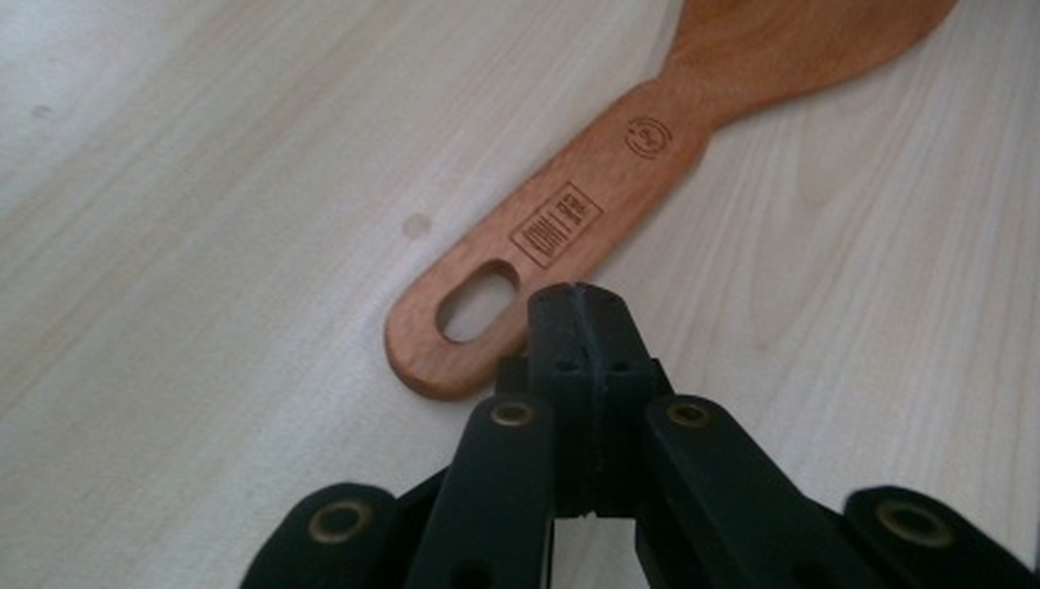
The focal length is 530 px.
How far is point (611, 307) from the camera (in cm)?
8.8
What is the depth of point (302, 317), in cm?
10.9
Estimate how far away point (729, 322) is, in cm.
12.4
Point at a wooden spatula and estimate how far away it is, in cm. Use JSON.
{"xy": [759, 52], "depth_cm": 14.8}
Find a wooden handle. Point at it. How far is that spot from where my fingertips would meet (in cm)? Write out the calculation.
Where the fingertips would meet: at (565, 330), depth: about 11.4 cm
Wooden handle: at (548, 236), depth: about 11.8 cm
Forward = object depth - fingertip depth = 11.8 - 11.4 = 0.4 cm
Right of the fingertips: about -0.3 cm
Down from the fingertips: about -2.0 cm
Straight-line distance = sqrt(forward^2 + right^2 + down^2) = sqrt(0.4^2 + (-0.3)^2 + (-2.0)^2) = 2.1 cm
